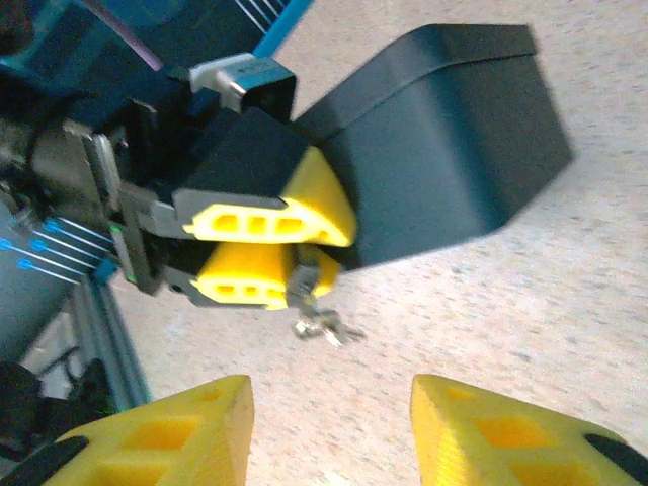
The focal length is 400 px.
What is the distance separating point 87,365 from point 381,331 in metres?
0.434

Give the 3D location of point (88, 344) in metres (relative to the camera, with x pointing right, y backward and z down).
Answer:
(-0.337, -0.559, 0.139)

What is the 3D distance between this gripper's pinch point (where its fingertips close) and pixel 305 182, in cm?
8.2

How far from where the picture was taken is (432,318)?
274 mm

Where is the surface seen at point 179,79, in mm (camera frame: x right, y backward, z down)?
(-57, -155, -66)

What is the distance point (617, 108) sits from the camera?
26.0 centimetres

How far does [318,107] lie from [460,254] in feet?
0.545

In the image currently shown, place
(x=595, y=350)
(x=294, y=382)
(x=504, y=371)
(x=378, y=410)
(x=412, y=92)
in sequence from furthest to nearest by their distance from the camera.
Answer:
(x=294, y=382)
(x=378, y=410)
(x=504, y=371)
(x=595, y=350)
(x=412, y=92)

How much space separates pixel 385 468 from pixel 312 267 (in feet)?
0.546

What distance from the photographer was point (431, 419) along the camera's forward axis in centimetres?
7.5

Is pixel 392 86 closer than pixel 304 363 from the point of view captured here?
Yes

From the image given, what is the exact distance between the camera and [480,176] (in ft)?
0.450

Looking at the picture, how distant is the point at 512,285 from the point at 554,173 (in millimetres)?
102

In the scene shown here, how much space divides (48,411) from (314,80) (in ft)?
1.565

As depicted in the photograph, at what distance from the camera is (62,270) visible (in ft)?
2.156

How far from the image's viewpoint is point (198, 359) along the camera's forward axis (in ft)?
1.321

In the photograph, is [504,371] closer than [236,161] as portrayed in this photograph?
No

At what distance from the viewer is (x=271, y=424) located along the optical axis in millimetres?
314

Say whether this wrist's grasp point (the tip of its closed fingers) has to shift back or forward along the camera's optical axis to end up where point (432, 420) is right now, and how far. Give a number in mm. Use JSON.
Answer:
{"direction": "back", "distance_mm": 18}

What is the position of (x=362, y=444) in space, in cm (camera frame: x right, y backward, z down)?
(2.5, -26.4, 13.2)

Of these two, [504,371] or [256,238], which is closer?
[256,238]

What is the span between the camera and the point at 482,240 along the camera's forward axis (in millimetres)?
276

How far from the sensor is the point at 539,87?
0.176 meters

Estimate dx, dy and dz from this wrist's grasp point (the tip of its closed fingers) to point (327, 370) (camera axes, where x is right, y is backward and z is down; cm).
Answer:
(0.0, -21.3, 6.0)

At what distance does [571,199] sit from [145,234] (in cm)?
25.0

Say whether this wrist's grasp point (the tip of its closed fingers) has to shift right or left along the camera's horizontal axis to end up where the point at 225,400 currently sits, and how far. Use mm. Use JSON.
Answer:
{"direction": "left", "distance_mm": 21}

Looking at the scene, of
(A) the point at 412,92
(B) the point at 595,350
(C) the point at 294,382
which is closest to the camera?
(A) the point at 412,92
